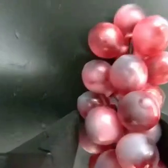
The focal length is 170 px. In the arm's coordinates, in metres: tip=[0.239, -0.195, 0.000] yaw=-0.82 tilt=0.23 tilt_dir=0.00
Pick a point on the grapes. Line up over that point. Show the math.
Grapes: pixel (126, 90)
Where the gripper would land: (119, 118)
Error right in the image ≈ -0.002 m
Error up in the image ≈ 0.023 m
Image right, in the arm's axes = (cos(yaw), sin(yaw)) = (cos(-0.82), sin(-0.82)) = (0.682, -0.731)
Image up, in the arm's axes = (-sin(yaw), cos(yaw)) = (0.731, 0.682)
Move = error right · image right + error up · image up = -0.002 · (0.682, -0.731) + 0.023 · (0.731, 0.682) = (0.015, 0.017) m
Target = tip + move = (0.239, -0.195) + (0.015, 0.017) = (0.254, -0.178) m
Distance to move = √(0.015² + 0.017²) = 0.023 m
Lined up before the move (within 0.02 m)? 0.023 ≥ 0.02, so no
